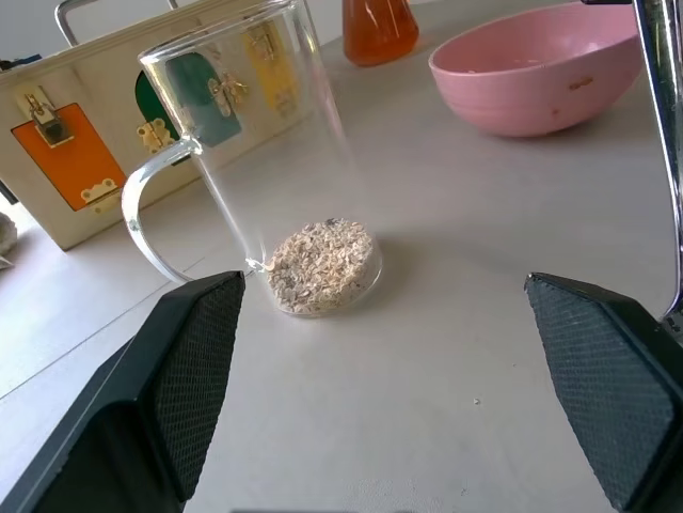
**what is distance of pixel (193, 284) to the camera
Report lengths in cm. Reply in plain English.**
In this image, the depth of pixel (193, 284) is roughly 8.7 centimetres.

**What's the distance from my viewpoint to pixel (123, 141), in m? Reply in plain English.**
Measured from the camera, pixel (123, 141) is 0.337 metres away.

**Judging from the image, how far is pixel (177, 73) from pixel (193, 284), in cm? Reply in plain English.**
distance from pixel (177, 73) to pixel (193, 284) is roughly 9.6 centimetres

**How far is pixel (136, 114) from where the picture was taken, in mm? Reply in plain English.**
From the viewpoint of this photo, pixel (136, 114) is 335 millimetres away.

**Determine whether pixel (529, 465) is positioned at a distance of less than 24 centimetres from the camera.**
Yes

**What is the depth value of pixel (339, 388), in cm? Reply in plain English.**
From where the picture was taken, pixel (339, 388) is about 16.6 centimetres away.

